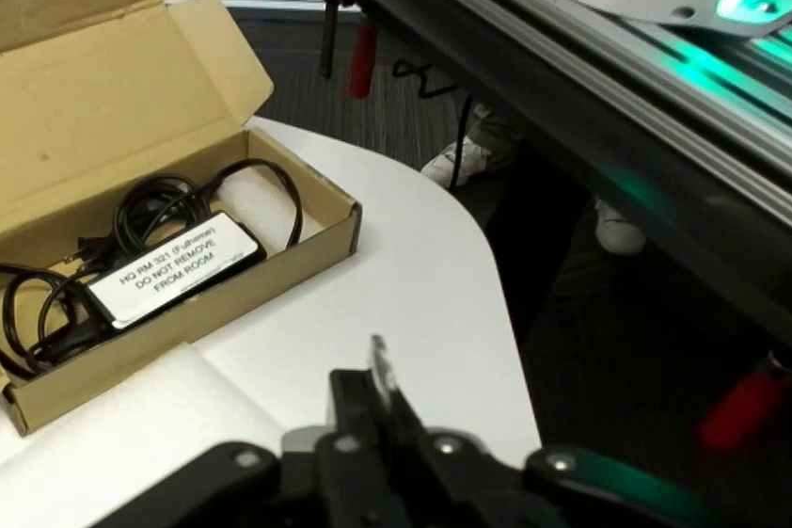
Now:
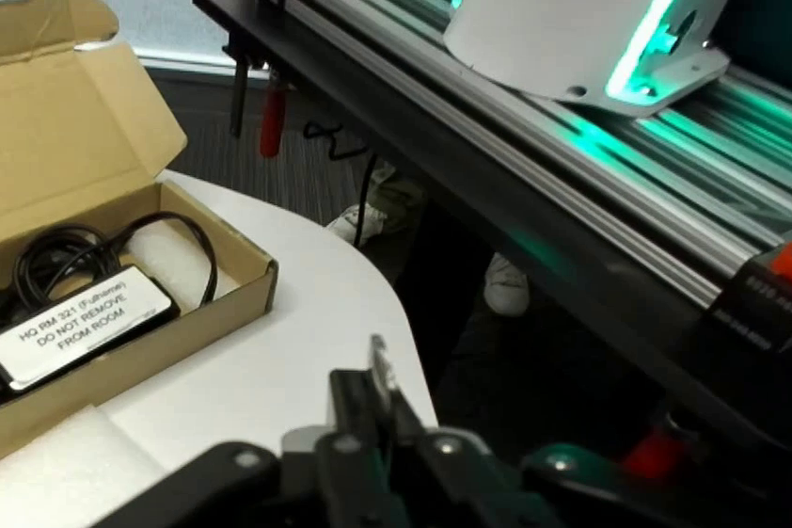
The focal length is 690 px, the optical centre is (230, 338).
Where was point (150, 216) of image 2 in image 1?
[238, 163]
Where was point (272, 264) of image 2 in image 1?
[355, 206]
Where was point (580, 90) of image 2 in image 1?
[688, 11]
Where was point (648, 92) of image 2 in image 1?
[767, 9]
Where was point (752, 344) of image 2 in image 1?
out of view
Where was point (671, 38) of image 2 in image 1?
out of view
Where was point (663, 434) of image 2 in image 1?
[764, 374]
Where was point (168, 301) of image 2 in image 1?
[255, 245]
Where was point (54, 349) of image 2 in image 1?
[150, 291]
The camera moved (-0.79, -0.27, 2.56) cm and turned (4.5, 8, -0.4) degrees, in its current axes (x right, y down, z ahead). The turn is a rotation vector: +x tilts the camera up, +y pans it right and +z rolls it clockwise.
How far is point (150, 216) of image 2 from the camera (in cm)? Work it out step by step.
Same point in image 1: (238, 163)
Lens distortion: small
With the camera's turn undone = (238, 163) rotated by (-4.5, -8, 0.4) degrees = (143, 218)
Parallax in x = 143 − 150 = -7 px, too small to triangulate
Depth by eye ≈ 50.7 cm
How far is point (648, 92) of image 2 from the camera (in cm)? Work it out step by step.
Same point in image 1: (767, 9)
Lens distortion: small
With the camera's turn undone = (767, 9) rotated by (-4.5, -8, 0.4) degrees = (615, 102)
Parallax in x = 615 − 648 = -33 px
Pixels from centre = 615 − 230 = 385 px
Depth = (focal length × move right − pixels from centre × move ahead) ÷ parallax = (690 × (-0.79) − 385 × 2.56) ÷ (-33) = (-545.1 − 985.6) ÷ (-33) = -1530.7 ÷ (-33) = 46.4 cm
